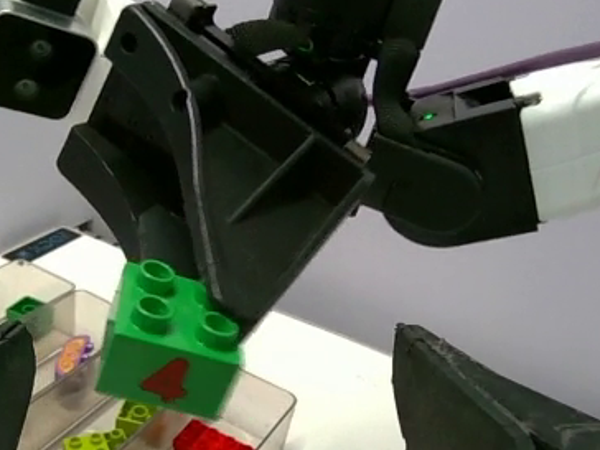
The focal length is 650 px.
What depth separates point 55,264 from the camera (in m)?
0.73

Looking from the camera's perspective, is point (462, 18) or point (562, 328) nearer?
point (462, 18)

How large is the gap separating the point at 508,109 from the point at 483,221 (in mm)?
49

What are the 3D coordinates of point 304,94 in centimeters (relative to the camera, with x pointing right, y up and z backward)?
(0.1, 4.5, -22.8)

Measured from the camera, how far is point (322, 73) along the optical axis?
0.934 feet

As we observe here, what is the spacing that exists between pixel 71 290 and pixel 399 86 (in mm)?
411

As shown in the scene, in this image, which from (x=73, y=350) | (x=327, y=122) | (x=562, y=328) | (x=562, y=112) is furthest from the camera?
(x=562, y=328)

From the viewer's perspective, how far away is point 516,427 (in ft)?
0.29

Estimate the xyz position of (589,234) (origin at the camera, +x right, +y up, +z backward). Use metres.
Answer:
(0.276, -0.010, -0.650)

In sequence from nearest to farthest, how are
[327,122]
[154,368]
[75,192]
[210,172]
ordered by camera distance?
[154,368]
[210,172]
[327,122]
[75,192]

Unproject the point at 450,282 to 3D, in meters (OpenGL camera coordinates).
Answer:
(0.160, -0.063, -0.712)

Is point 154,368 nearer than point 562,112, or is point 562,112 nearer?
point 154,368

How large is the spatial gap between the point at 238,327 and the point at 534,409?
3.18 inches

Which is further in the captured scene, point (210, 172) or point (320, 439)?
point (320, 439)

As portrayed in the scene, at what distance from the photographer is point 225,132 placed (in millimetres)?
214

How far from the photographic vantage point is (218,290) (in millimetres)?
156

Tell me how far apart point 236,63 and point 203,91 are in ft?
0.08

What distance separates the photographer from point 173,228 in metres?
0.21

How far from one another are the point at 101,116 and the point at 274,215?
0.312ft

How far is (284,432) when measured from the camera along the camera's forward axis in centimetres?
51.7

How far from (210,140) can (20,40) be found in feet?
0.32

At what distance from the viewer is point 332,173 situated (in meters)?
0.21

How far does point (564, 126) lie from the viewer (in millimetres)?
275
